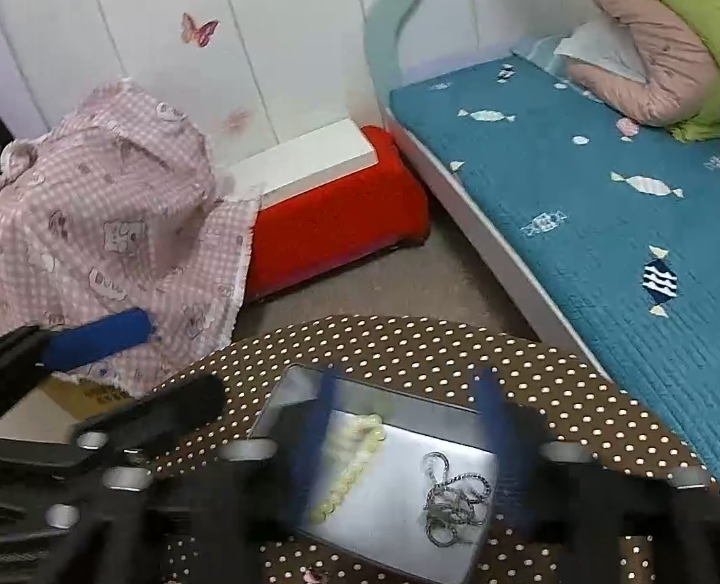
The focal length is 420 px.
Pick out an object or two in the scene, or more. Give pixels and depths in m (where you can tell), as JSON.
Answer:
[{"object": "round brown dotted table", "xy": [446, 348], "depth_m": 0.314}, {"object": "pale green bead bracelet", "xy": [348, 463]}, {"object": "grey metal tray", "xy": [299, 389]}, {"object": "silver chain necklace", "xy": [450, 494]}]

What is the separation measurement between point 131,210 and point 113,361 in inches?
13.00

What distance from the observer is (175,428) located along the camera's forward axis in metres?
0.108

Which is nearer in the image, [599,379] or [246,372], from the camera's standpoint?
[599,379]

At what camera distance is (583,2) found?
1.175 metres

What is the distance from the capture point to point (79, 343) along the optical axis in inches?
6.35

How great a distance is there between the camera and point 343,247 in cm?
131.5

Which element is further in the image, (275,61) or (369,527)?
(275,61)

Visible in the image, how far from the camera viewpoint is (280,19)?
1093mm

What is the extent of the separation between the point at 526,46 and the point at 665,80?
673mm

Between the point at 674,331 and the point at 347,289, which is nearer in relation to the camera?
the point at 674,331

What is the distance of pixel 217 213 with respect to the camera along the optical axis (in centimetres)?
117.0

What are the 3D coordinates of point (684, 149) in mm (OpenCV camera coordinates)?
(815, -355, 779)

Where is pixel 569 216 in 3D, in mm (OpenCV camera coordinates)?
(414, -147, 746)

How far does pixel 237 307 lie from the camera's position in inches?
44.62

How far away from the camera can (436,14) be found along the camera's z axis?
117.0cm

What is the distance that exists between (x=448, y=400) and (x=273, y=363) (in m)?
0.152

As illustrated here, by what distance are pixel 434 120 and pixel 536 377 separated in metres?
1.019
